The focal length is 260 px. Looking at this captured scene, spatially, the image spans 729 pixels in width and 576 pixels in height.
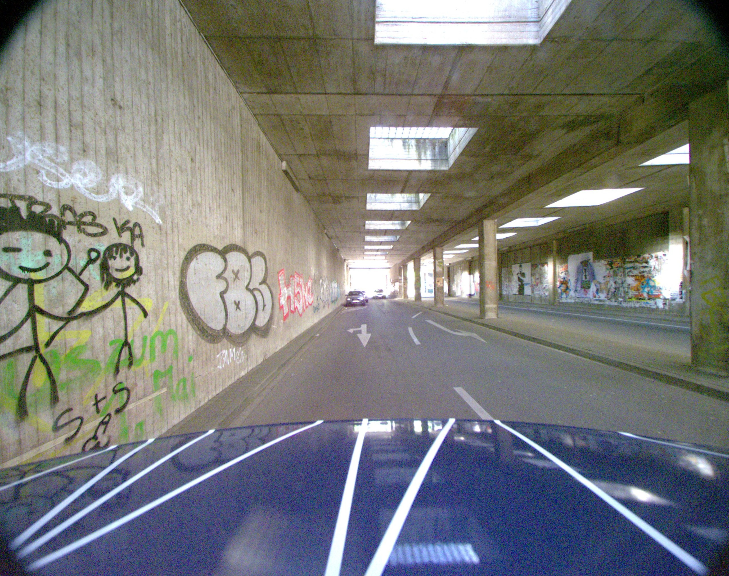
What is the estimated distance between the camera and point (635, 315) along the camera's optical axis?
40.0 ft

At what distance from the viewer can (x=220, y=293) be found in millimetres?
3816

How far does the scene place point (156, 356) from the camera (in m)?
2.61

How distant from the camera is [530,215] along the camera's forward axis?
12.0 metres

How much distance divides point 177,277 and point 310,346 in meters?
5.18

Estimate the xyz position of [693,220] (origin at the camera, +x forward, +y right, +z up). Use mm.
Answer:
(3791, 4858, 1035)

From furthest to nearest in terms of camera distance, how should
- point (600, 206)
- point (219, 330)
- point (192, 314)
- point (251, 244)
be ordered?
1. point (600, 206)
2. point (251, 244)
3. point (219, 330)
4. point (192, 314)

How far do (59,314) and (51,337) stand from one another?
0.54ft

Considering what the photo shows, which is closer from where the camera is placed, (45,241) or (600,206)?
(45,241)

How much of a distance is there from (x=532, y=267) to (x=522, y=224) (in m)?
7.15

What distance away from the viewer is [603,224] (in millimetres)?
13928

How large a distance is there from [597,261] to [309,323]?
53.5 ft

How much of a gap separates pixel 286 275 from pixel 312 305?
369cm

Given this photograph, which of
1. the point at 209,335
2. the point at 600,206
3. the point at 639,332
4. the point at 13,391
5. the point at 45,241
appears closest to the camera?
the point at 13,391

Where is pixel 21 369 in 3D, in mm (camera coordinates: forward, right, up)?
(1588, -2138, -487)

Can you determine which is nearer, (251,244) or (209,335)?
(209,335)

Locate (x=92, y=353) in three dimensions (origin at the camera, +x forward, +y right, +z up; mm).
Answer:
(2011, -2149, -488)

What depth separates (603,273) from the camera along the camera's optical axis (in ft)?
46.7

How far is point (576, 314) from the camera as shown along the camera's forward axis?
46.5 ft

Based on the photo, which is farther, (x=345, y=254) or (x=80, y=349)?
(x=345, y=254)

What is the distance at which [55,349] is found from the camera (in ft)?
5.81

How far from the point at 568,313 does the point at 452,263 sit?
24130 millimetres

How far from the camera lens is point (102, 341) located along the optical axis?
2.09m
